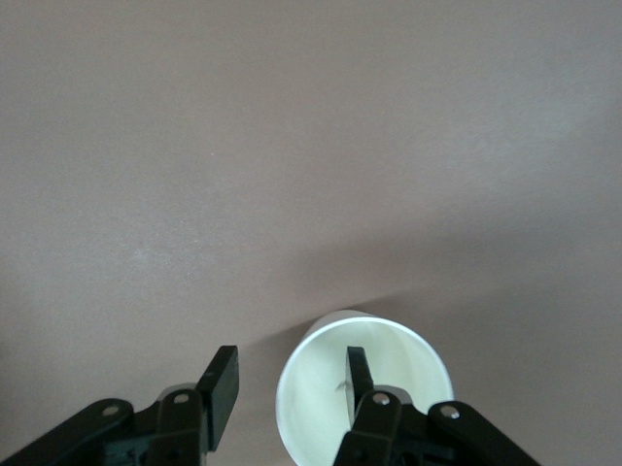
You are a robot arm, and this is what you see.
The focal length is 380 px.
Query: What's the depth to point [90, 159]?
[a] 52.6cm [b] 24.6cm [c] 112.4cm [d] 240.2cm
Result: [b]
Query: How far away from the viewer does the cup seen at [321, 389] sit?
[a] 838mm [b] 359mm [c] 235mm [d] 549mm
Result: [c]
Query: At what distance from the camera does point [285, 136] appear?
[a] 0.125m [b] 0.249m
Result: [b]
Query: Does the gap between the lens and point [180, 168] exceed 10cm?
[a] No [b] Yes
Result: [b]
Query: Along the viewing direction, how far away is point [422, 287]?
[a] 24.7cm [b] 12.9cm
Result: [a]
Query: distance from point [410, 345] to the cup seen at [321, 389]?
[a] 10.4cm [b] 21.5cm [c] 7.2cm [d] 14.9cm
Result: [c]
